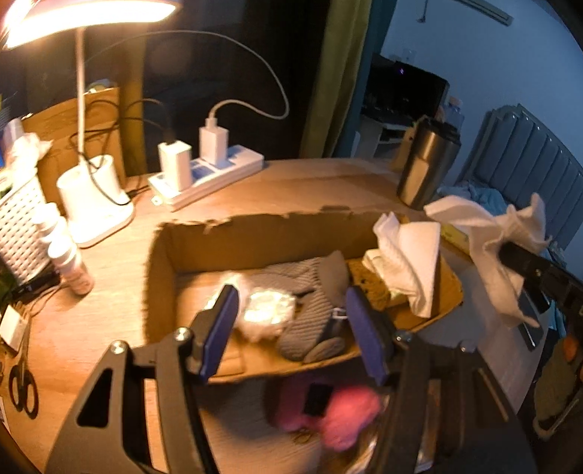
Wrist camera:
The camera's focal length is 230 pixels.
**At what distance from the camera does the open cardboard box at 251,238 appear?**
20.6 cm

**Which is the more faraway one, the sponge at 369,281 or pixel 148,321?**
The sponge at 369,281

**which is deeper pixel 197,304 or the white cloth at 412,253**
The white cloth at 412,253

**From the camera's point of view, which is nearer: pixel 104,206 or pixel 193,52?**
Pixel 104,206

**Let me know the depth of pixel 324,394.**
12.6 cm

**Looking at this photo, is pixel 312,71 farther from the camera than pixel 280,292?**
Yes

